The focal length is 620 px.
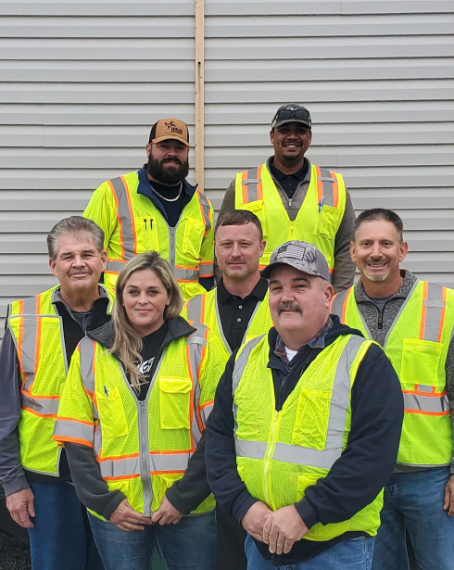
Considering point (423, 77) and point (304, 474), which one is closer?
point (304, 474)

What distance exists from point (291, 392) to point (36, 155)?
10.1ft

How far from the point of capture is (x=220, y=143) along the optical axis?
4.48 meters

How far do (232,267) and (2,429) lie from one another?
1.32 meters

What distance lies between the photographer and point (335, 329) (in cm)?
225

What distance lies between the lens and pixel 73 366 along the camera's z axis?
8.46 feet

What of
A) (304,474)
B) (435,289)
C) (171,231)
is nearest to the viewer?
(304,474)

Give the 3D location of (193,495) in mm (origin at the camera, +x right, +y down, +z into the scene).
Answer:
(-136, 844, 2488)

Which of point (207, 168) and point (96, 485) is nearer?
point (96, 485)

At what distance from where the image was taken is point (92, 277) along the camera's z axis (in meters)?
2.89

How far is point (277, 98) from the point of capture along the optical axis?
4.44m

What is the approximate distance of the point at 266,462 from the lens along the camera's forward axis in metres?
2.16

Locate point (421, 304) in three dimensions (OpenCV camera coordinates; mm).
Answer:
(883, 89, 2820)

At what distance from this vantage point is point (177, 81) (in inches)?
175

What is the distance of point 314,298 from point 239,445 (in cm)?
60

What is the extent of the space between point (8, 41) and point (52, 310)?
2.48 m

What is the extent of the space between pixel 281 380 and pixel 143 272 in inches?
31.0

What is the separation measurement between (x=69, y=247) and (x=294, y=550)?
1627 mm

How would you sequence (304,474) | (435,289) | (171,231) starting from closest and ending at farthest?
(304,474) → (435,289) → (171,231)

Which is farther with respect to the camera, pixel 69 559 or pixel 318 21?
pixel 318 21

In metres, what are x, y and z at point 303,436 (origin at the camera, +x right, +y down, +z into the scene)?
(0.26, 0.52, 2.12)

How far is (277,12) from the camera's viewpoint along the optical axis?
4.41m

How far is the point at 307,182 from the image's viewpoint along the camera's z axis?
3910mm
